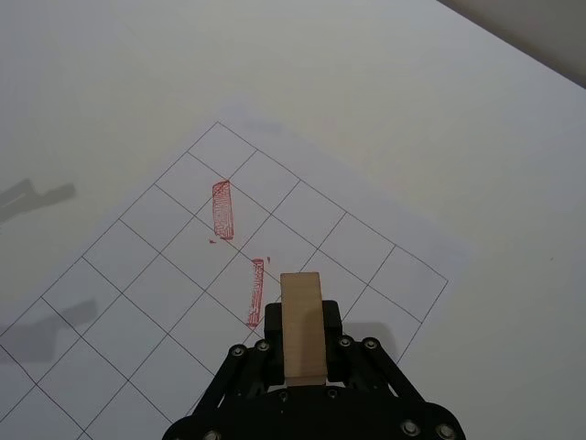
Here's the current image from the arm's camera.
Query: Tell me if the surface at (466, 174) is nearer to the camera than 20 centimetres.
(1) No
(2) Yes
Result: (1)
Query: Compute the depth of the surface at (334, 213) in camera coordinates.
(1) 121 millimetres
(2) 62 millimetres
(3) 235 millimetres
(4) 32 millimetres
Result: (3)
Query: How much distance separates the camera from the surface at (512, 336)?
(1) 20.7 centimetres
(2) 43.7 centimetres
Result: (1)
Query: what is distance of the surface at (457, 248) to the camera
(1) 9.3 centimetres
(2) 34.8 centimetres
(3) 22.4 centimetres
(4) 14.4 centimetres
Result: (3)
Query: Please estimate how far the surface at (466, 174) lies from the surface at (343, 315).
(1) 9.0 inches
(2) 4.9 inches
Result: (2)
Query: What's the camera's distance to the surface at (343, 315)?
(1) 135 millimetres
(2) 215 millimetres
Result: (2)
